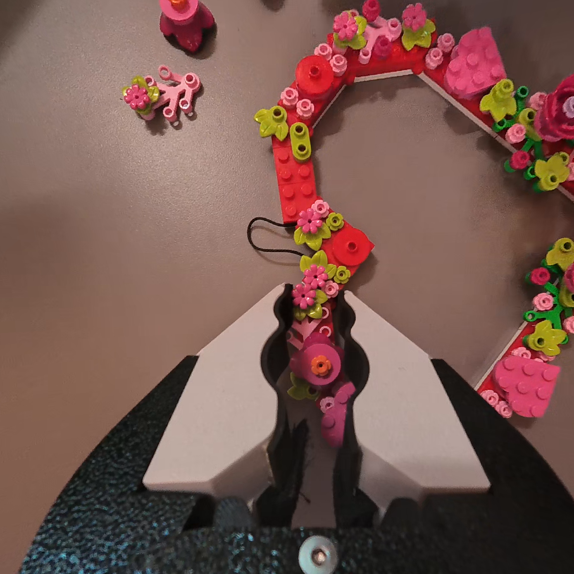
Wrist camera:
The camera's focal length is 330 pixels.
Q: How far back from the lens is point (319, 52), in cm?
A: 15.3 cm.
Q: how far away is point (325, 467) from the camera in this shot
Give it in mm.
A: 144 mm.
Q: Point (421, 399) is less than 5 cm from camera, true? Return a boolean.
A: False
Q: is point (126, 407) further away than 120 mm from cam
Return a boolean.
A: True
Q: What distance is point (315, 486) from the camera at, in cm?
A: 14.3 cm.
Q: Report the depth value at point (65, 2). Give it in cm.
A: 17.6 cm.
